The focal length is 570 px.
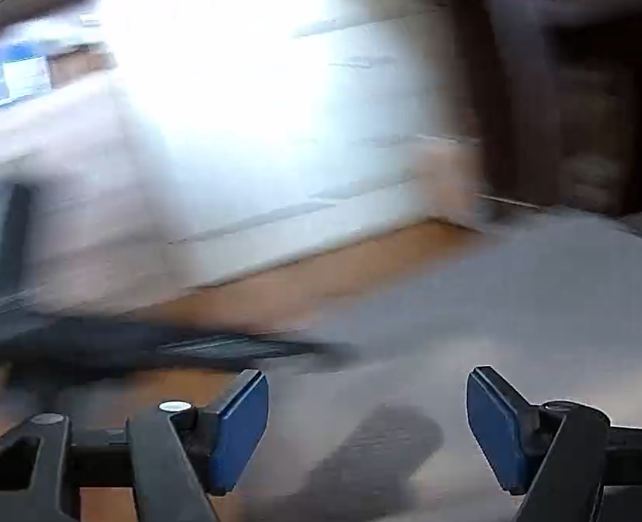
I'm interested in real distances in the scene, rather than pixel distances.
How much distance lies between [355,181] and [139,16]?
2.284 ft

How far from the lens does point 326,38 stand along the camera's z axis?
4.527ft

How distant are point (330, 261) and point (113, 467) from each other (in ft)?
4.020

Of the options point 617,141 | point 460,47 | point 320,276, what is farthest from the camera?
point 320,276

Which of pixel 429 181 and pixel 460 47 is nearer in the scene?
pixel 460 47

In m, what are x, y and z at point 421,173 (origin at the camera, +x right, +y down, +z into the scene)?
(0.249, -0.219, 1.428)

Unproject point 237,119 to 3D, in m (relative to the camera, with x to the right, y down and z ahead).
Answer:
(-0.210, -0.348, 1.399)

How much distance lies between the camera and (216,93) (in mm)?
1375

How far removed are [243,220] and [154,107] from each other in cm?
36.3

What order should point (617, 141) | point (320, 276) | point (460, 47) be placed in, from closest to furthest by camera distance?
point (617, 141)
point (460, 47)
point (320, 276)

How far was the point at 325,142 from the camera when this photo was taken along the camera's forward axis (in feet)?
4.730

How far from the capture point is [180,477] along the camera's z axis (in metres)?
0.075

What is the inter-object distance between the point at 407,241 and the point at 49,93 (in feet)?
3.153

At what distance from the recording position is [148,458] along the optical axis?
80 millimetres

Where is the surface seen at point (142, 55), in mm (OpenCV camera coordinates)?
(-446, -503, 1326)

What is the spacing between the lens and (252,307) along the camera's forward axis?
1.158 meters

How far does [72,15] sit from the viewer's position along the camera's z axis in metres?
1.445

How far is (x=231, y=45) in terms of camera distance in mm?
1351

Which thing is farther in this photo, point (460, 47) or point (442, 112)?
point (442, 112)

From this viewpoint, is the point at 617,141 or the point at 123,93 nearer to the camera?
the point at 617,141

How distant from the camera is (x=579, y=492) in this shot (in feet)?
0.218

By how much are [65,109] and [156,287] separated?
51.4 cm

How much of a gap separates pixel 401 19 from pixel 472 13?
463mm
